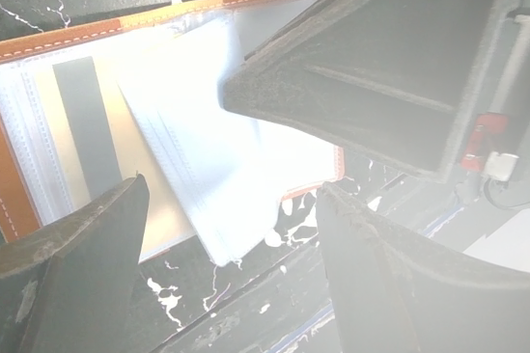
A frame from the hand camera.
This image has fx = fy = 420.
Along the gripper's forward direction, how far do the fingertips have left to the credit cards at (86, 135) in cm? 1.7 centimeters
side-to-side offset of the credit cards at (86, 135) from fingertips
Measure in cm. left 5.2 centimeters
